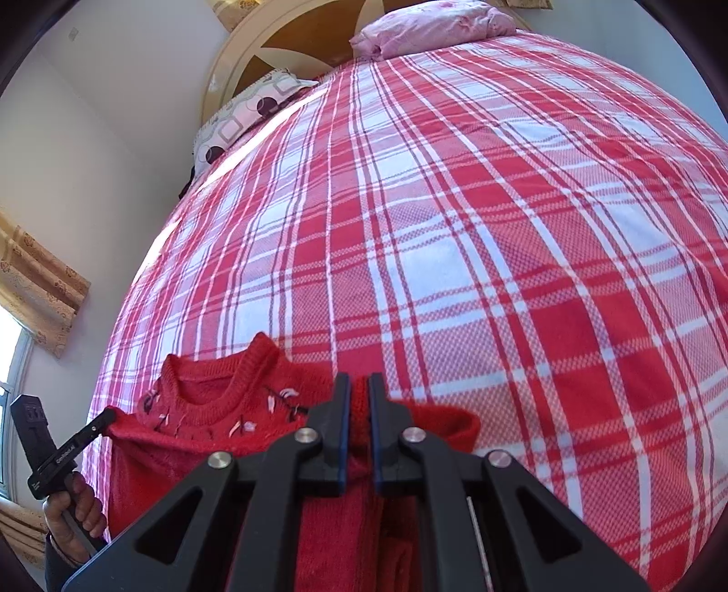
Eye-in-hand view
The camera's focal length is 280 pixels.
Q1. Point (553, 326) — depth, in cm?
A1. About 12.5 cm.

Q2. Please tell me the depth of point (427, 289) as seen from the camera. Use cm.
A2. About 17.6 cm.

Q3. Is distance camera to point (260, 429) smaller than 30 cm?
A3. Yes.

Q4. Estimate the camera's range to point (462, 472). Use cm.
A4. About 6.5 cm.

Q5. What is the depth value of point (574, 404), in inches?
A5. About 4.0 in.

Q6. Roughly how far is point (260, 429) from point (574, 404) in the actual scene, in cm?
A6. About 19.1 cm.

